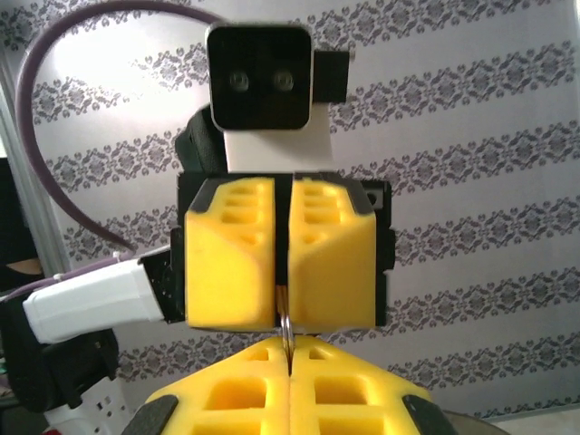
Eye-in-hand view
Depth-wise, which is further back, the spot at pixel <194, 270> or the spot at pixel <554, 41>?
The spot at pixel <554, 41>

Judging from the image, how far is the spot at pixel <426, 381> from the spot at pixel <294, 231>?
74.9 cm

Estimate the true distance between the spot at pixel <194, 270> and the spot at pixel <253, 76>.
9.4 cm

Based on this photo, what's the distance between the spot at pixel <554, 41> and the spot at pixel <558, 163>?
21.0 cm

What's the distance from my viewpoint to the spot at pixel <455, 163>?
64.5 cm

